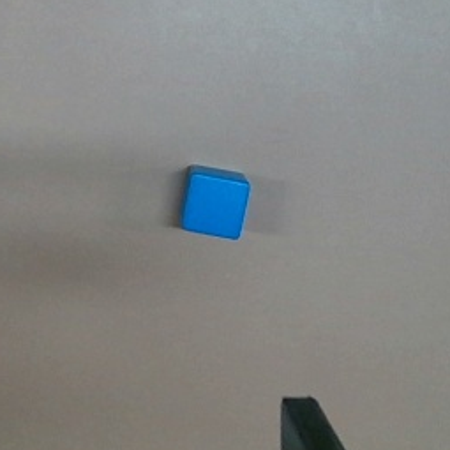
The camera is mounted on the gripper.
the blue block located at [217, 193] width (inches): 2.0
